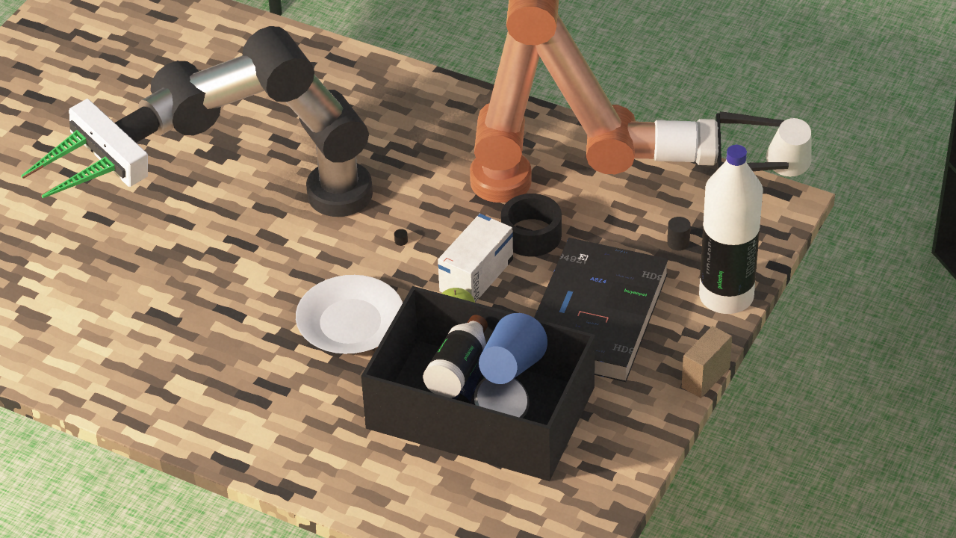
The distance from the cup at (792, 147) to the cap at (400, 237) is 2 feet.
From where the picture was taken, the spot at pixel (182, 97) is about 12 feet away.
The straight-line distance between the spot at pixel (391, 178) and the box at (476, 256) is 1 foot.
The box at (476, 256) lies at roughly 12 feet from the camera.
The image puts the cap at (400, 237) at a depth of 13 feet.
